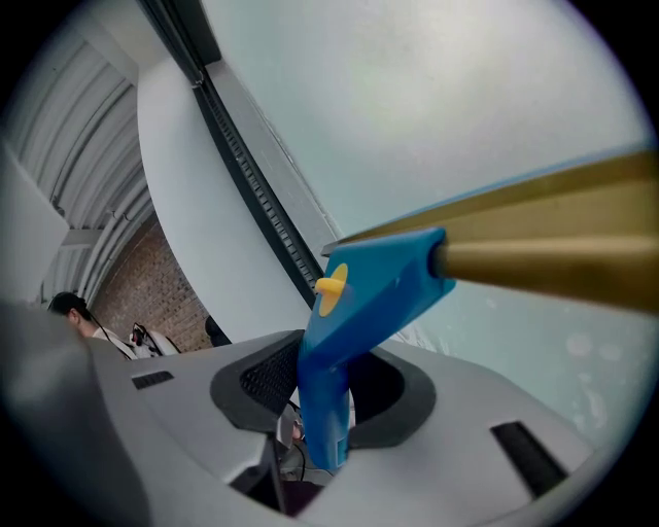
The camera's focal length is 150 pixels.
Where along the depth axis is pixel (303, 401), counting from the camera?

Maybe 89 millimeters.

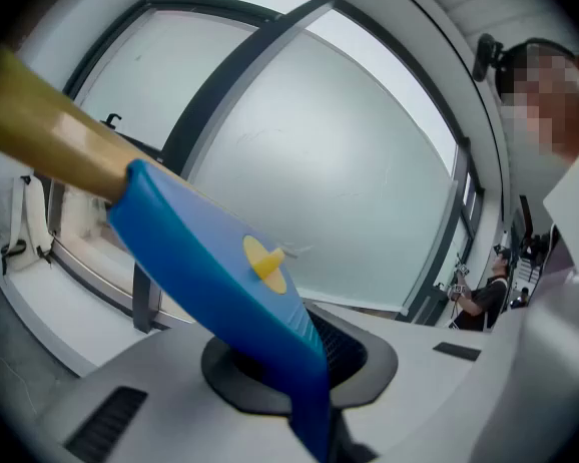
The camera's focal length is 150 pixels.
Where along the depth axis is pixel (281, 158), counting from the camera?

Maybe 560 millimeters.

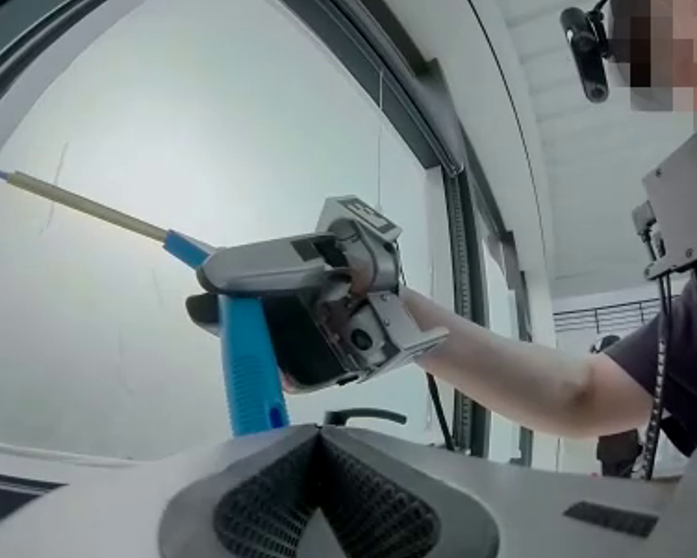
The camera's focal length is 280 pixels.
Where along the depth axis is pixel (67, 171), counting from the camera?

Maybe 164 millimeters.

